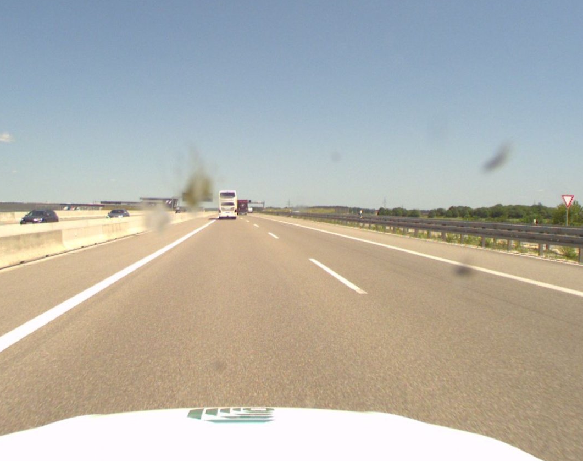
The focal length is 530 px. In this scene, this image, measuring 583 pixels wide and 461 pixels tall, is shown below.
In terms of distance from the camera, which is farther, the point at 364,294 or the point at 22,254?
the point at 22,254

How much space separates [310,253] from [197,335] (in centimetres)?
1187

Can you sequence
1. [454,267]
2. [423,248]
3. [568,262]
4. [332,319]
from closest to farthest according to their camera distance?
[332,319] → [454,267] → [568,262] → [423,248]

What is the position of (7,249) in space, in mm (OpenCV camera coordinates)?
(-7775, 509, 13637)

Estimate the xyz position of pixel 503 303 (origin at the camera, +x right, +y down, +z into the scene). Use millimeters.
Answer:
(3202, 1105, 8839)

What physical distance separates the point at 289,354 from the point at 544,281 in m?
7.74

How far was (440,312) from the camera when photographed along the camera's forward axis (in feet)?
26.3

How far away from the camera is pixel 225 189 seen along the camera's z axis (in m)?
71.7

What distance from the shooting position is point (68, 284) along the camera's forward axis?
10.4m

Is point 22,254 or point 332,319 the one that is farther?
point 22,254

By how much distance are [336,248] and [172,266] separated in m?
7.73

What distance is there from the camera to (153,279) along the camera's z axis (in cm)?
1157

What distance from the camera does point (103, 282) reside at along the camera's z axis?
10.8 metres

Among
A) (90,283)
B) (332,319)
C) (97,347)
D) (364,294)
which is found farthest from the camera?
(90,283)

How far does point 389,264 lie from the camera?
1448 centimetres

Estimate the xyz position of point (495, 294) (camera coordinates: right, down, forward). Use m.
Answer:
(3.41, 1.06, 9.75)

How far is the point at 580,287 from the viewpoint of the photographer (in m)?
10.7

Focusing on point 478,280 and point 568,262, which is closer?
point 478,280

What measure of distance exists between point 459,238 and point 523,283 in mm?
13747

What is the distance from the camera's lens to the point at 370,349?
595 centimetres

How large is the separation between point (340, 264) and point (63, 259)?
833 cm

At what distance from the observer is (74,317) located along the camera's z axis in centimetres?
722

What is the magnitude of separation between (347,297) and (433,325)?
7.51 feet
